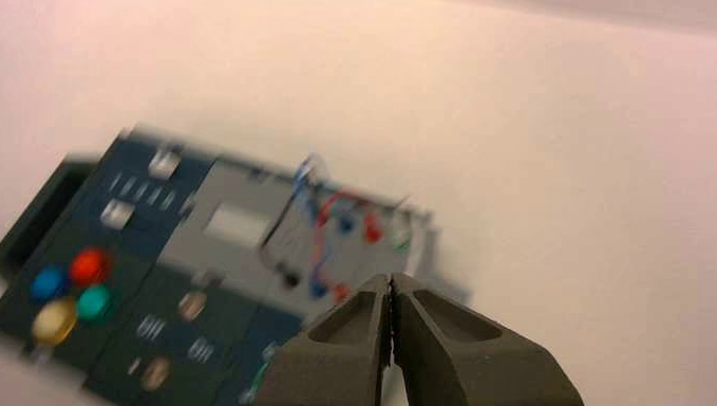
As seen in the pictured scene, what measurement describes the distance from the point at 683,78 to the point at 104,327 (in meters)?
0.614

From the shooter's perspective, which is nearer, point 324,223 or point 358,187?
point 324,223

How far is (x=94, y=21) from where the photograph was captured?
64.8 centimetres

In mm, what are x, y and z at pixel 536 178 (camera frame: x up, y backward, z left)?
(25, -452, -181)

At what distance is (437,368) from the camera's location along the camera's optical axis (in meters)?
0.086

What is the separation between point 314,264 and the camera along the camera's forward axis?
1.137ft

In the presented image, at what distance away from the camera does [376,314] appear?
10.4cm

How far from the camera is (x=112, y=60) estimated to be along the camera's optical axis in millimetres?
605

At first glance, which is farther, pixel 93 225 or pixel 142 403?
pixel 93 225

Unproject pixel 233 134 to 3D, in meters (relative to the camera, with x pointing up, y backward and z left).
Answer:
(0.079, -0.523, 0.144)

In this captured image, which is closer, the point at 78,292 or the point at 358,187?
the point at 78,292

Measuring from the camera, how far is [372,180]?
1.553ft

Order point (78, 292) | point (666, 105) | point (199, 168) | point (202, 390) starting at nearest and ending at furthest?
point (202, 390) < point (78, 292) < point (199, 168) < point (666, 105)

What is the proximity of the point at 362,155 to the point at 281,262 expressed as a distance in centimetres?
18.1

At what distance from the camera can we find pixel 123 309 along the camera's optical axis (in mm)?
348

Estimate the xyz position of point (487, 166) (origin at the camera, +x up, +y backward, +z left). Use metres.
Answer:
(0.038, -0.465, -0.134)

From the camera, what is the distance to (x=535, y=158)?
0.462 m

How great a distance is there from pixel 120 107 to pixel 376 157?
1.092 feet

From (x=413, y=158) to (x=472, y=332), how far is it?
396mm

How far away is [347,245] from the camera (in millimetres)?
350

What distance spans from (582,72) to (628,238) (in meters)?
0.204

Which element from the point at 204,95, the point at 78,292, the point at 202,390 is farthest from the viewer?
the point at 204,95

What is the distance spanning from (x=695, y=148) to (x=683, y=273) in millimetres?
139
